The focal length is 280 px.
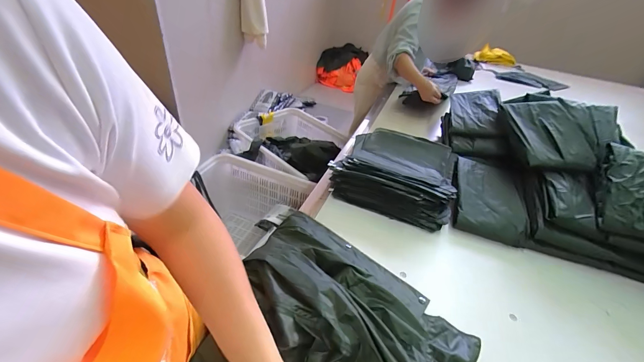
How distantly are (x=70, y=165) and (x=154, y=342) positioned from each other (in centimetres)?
14.1

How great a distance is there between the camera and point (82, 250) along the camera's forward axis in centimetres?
17.6

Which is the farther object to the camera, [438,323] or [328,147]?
[328,147]

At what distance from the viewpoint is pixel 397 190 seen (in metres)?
0.73

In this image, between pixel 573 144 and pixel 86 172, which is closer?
pixel 86 172

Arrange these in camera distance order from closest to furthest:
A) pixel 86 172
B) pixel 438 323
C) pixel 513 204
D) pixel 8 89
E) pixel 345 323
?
pixel 8 89 < pixel 86 172 < pixel 345 323 < pixel 438 323 < pixel 513 204

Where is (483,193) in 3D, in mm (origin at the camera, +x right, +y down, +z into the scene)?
(458, 35, 799)

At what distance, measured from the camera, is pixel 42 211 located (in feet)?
0.50

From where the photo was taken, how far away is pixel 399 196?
73.1cm

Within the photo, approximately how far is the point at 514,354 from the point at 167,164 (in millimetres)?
647

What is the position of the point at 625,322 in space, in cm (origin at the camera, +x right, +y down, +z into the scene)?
(61.6, 28.6, 56.9)

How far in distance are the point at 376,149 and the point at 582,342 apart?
67.3 cm

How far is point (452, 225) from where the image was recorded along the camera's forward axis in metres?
0.75

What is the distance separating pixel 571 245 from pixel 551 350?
29.1 cm

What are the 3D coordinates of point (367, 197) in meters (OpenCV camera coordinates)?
(0.122, 0.044, 0.756)

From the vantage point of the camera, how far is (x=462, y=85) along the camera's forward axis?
188.6 centimetres

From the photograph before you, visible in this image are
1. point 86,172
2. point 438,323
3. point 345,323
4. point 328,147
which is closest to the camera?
point 86,172

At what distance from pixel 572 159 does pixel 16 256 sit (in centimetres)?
108.9

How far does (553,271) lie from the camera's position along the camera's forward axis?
2.097 feet

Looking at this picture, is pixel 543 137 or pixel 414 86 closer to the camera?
pixel 543 137

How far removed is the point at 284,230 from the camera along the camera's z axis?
2.167 ft

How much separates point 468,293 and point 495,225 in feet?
0.70

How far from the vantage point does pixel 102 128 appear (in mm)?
178
